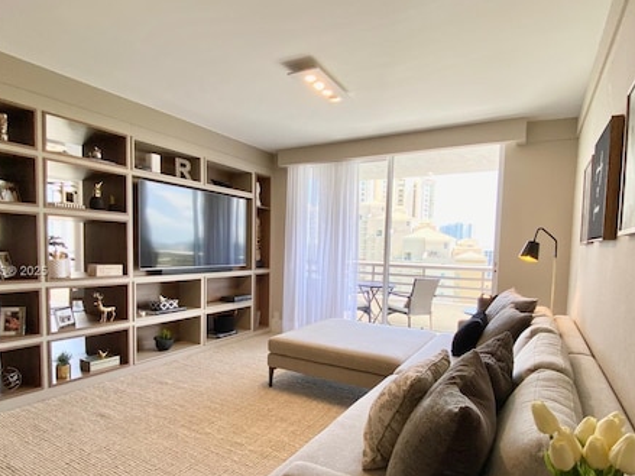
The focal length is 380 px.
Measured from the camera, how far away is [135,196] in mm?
3560

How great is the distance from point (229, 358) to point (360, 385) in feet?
5.55

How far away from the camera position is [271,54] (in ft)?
8.40

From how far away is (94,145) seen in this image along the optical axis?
353 centimetres

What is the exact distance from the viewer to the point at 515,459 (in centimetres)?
83

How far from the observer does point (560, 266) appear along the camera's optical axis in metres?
3.52

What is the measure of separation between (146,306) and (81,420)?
155 cm

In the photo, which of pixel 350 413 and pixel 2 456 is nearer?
pixel 350 413

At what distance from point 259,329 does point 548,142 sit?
12.7ft

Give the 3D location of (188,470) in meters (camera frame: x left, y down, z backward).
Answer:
(0.67, 1.22, -1.90)

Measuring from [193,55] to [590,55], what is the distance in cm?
250

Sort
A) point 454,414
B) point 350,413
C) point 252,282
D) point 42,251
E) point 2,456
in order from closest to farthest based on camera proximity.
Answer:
1. point 454,414
2. point 350,413
3. point 2,456
4. point 42,251
5. point 252,282

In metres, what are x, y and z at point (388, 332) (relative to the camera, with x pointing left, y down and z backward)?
(-0.62, 0.84, -3.27)

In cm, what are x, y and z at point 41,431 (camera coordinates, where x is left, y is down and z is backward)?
(168, 119, -227)

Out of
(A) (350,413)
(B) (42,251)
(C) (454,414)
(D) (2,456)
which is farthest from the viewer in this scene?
(B) (42,251)

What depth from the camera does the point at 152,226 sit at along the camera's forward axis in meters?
3.59

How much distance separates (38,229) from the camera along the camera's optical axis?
2.80 meters

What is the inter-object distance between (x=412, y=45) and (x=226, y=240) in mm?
2860

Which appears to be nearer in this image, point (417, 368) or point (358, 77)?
point (417, 368)

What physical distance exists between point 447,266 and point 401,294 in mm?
882

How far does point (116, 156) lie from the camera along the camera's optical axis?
3.47 m

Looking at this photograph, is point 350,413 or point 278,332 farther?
point 278,332

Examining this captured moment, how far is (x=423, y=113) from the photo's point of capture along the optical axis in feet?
11.6
